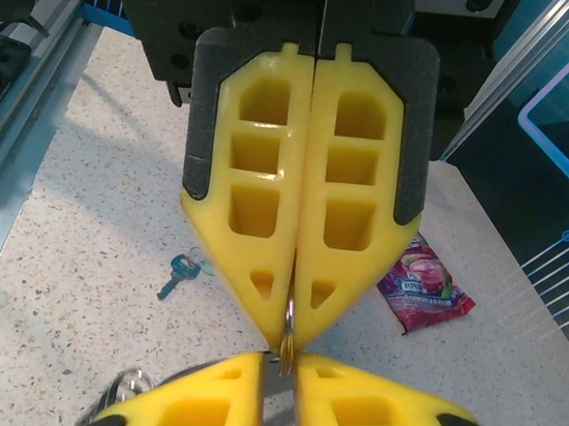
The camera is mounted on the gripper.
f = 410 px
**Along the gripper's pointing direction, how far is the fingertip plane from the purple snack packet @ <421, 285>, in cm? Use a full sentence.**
The purple snack packet @ <421, 285> lies ahead of the gripper tips, along the gripper axis, by 30.4 cm.

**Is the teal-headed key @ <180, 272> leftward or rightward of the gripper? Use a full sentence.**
With respect to the fingers, the teal-headed key @ <180, 272> is located on the left.

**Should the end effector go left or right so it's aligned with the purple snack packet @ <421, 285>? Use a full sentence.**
Horizontally, the purple snack packet @ <421, 285> is offset from the gripper to the right.

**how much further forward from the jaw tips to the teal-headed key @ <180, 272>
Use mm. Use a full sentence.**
In the pointing direction, the distance still to close between the jaws and the teal-headed key @ <180, 272> is 227 mm.

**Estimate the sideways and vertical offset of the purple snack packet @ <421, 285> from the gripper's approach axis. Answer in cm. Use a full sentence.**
In the gripper frame, pointing the fingers straight at the purple snack packet @ <421, 285> calls for a shift of 16.3 cm to the right and 19.0 cm down.

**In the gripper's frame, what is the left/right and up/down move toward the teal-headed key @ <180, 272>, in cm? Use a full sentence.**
The alignment correction needed for the teal-headed key @ <180, 272> in the gripper's frame is 8.2 cm to the left and 12.2 cm down.

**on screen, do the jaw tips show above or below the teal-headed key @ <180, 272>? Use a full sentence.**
In the picture, the jaw tips are below the teal-headed key @ <180, 272>.

